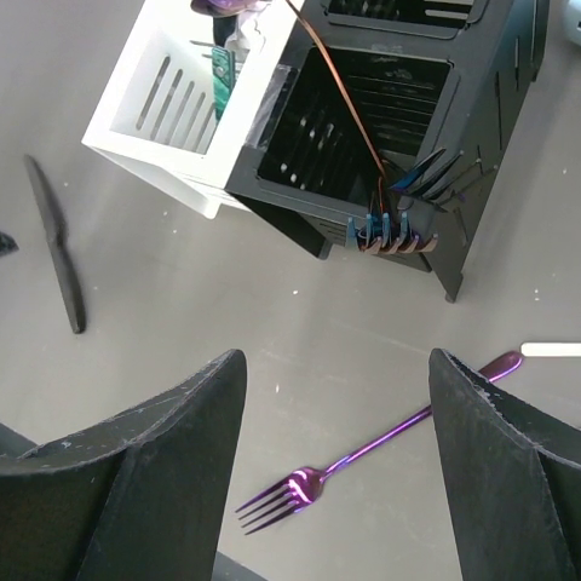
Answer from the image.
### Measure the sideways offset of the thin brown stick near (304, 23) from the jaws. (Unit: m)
Left: 0.017 metres

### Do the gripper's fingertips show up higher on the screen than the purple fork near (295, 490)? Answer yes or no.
Yes

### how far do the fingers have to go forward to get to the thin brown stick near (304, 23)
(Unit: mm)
Approx. 166 millimetres

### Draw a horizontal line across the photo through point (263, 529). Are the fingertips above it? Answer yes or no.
Yes

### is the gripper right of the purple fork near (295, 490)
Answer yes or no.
Yes

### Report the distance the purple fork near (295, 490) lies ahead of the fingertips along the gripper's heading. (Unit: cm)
Approx. 2.4 centimetres

